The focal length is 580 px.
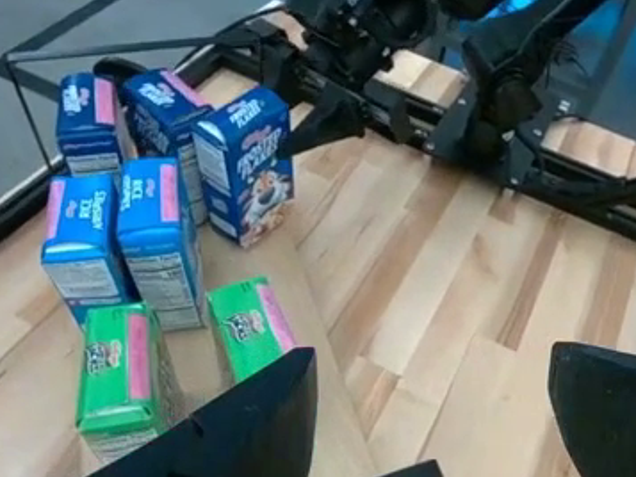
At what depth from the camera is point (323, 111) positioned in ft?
1.721

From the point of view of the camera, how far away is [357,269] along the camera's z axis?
0.618 m

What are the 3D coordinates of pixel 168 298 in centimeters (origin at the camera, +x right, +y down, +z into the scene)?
(-11.1, 4.6, 44.7)

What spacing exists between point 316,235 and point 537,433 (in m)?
0.307

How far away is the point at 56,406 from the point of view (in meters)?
0.500

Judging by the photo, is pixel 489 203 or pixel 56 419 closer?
pixel 56 419

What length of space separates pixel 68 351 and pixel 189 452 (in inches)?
20.34

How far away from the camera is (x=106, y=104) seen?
471mm

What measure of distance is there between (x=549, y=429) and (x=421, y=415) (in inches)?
4.90

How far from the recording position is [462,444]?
1.645 feet

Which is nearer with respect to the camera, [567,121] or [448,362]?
[448,362]

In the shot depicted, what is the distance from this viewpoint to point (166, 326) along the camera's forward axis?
0.480 meters

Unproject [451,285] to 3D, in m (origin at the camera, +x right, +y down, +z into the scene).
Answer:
(0.146, 0.051, 0.613)

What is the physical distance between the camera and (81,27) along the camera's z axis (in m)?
2.315

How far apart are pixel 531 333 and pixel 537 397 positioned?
73 mm

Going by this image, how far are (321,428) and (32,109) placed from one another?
1.854 m

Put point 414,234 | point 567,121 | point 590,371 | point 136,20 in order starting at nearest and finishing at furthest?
point 590,371 → point 414,234 → point 567,121 → point 136,20

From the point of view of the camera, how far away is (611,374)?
77mm

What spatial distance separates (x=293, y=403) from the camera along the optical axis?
0.088 meters

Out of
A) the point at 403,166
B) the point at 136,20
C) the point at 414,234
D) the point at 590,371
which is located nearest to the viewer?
the point at 590,371

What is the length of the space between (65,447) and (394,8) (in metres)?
0.461

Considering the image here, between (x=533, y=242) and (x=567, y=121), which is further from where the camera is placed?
(x=567, y=121)

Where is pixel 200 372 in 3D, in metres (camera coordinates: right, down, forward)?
(-0.094, 0.110, 0.476)
